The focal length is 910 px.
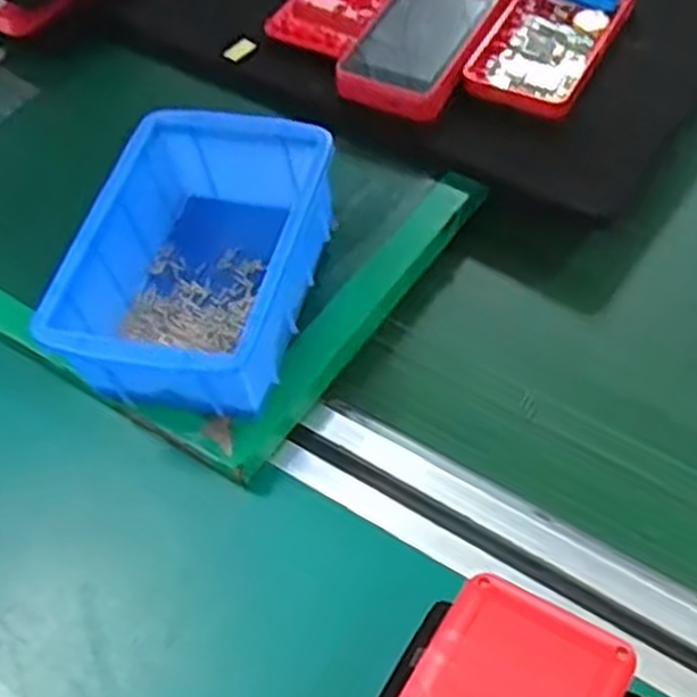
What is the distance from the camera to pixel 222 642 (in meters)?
0.733

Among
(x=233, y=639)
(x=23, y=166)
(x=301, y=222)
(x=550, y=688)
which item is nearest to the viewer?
(x=550, y=688)

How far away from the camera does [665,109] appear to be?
0.518 meters

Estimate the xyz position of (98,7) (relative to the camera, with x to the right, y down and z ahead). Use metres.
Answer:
(-0.152, -0.210, 0.616)

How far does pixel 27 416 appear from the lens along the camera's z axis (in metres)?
0.642

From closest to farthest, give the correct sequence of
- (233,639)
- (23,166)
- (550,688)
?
(550,688) < (23,166) < (233,639)

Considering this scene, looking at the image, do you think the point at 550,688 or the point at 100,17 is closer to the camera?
the point at 550,688

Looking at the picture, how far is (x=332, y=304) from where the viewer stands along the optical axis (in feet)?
1.518

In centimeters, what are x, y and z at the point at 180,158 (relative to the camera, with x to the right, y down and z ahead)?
(-8.4, -9.6, 49.4)

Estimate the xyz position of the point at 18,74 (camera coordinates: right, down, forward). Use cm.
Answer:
(-19.9, -16.5, 60.9)

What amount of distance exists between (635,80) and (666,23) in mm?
61

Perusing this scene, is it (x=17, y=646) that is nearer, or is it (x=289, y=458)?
(x=289, y=458)

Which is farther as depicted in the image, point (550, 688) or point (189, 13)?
point (189, 13)

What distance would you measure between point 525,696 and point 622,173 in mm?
329

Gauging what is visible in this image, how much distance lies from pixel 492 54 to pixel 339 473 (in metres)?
0.262

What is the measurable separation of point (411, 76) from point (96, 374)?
0.793 ft

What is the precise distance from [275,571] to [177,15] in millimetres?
423

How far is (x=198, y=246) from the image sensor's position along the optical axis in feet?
1.630

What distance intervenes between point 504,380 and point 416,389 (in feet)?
0.148

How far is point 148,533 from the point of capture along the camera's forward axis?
2.300ft

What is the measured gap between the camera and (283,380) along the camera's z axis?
44.2cm

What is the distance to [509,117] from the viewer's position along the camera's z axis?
521 mm

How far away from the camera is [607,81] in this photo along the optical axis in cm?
53.7
